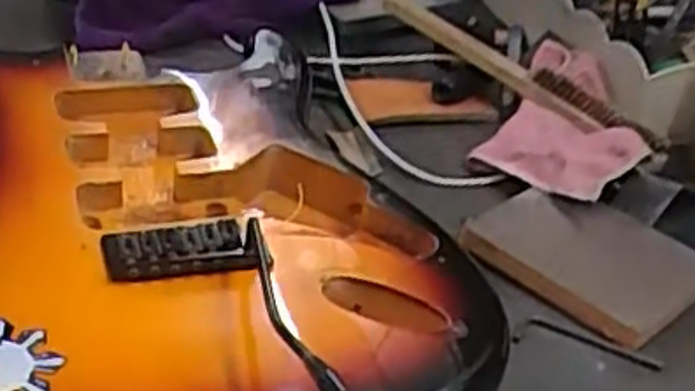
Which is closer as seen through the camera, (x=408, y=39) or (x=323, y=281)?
(x=323, y=281)

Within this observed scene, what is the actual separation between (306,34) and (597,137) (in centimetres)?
29.9

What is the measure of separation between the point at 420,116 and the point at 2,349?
39.9 cm

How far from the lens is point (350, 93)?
2.599 ft

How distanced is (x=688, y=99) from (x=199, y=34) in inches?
14.86

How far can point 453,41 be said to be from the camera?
78.5 cm

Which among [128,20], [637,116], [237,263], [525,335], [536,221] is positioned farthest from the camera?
[128,20]

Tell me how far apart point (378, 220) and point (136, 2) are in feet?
1.093

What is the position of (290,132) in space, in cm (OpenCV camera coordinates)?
(-3.6, -3.9, 63.4)

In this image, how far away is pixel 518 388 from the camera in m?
0.550

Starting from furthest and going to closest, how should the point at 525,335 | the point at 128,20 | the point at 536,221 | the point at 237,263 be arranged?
1. the point at 128,20
2. the point at 536,221
3. the point at 525,335
4. the point at 237,263

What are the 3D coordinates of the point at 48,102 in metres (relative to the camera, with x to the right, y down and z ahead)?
(-0.186, -0.058, 0.613)

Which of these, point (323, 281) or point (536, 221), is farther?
point (536, 221)

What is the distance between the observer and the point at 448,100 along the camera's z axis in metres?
0.772

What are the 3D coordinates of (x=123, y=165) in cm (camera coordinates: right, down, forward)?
(-13.6, -1.8, 60.5)

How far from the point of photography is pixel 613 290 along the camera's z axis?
61.3 cm

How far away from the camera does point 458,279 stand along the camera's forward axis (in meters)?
0.532

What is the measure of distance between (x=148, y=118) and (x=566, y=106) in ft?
0.964

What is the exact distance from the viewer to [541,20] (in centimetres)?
86.6

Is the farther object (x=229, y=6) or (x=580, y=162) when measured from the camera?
(x=229, y=6)

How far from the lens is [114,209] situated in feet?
1.874

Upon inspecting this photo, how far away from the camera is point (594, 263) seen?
63.0 centimetres

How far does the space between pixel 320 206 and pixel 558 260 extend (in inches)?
5.94
